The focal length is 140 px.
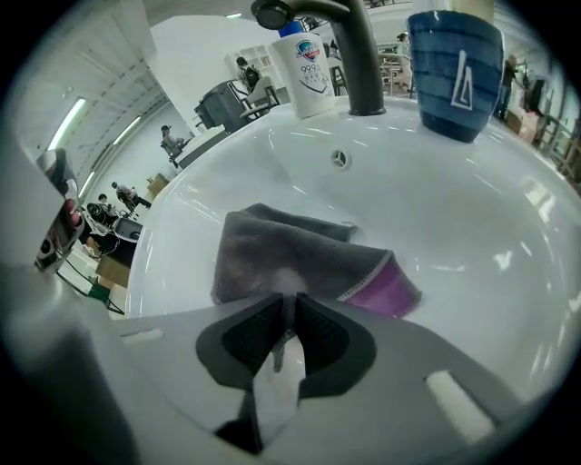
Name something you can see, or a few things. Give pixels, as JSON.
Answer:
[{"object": "grey towel", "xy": [281, 251]}, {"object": "sink", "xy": [471, 227]}, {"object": "faucet", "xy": [349, 54]}]

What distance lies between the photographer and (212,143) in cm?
79.9

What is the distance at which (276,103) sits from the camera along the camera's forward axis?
1353 millimetres

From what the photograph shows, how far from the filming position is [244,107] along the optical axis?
1909 millimetres
